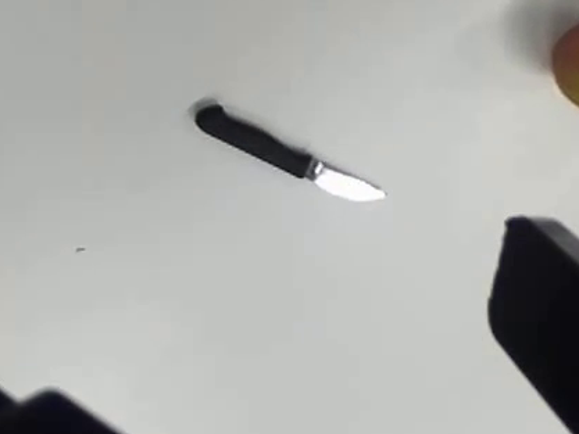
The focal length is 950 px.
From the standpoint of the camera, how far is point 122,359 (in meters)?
0.844

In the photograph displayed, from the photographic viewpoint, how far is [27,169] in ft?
2.358

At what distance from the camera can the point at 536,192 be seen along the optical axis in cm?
84.8

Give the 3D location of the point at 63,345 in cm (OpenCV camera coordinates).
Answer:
(-19.4, 11.4, 81.8)

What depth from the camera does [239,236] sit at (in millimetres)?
802

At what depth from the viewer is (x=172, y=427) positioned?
0.900m

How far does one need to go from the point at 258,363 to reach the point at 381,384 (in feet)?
0.386

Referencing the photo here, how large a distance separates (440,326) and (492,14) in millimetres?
290

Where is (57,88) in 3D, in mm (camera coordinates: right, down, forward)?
(-170, -96, 690)

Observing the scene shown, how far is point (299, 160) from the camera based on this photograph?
30.25 inches

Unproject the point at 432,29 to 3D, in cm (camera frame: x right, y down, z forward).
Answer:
(10.2, -14.0, 74.5)

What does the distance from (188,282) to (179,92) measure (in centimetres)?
17.8

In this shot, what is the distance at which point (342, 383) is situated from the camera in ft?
3.008

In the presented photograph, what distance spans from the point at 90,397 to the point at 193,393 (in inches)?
3.67

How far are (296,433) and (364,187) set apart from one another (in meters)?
0.267

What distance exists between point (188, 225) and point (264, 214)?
0.062 meters

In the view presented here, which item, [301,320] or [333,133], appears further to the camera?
[301,320]

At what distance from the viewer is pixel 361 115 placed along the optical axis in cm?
76.9

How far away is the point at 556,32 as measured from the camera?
0.773 metres
